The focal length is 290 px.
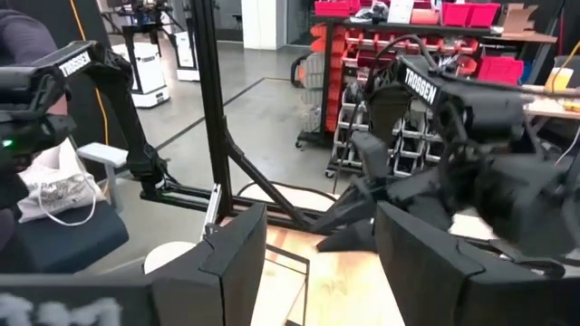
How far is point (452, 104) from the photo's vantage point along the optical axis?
0.978ft

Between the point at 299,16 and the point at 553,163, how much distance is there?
6.504 m

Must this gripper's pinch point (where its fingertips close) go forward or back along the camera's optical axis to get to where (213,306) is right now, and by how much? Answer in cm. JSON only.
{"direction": "back", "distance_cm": 5.5}

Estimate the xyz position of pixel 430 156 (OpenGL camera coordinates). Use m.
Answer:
(1.083, 0.075, -2.283)

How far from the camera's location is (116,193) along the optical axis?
4.572 ft

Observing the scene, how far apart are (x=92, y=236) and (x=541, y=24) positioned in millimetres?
5541

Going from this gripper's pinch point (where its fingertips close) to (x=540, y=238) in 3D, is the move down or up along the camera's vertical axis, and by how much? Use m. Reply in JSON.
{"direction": "down", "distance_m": 0.040}

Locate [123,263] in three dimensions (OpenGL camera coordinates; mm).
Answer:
(-971, -568, -1679)

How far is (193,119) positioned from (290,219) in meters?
3.111

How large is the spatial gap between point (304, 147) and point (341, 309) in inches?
95.00

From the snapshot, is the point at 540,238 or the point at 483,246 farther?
the point at 483,246

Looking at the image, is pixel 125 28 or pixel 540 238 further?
pixel 125 28

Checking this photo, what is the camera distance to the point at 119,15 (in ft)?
10.879

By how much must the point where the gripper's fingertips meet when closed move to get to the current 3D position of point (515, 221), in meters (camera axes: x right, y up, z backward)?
(0.171, -0.027, -0.125)

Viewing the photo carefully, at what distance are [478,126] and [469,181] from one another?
0.179ft

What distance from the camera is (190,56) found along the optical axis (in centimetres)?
476.3

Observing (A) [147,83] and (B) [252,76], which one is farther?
(B) [252,76]

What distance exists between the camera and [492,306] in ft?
0.168

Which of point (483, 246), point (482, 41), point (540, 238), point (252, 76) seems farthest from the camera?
point (252, 76)

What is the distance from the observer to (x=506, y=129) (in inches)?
11.25

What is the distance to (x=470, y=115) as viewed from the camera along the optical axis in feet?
0.927

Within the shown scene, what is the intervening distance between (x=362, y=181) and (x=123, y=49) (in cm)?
412.2

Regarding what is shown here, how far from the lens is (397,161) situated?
236.8cm

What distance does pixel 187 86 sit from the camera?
4801mm

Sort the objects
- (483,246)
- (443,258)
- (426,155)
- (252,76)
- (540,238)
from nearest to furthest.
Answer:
(443,258) < (540,238) < (483,246) < (426,155) < (252,76)

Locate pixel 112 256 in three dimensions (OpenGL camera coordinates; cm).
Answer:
(-106.3, -54.1, -172.5)

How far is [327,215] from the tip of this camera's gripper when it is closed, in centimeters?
22.1
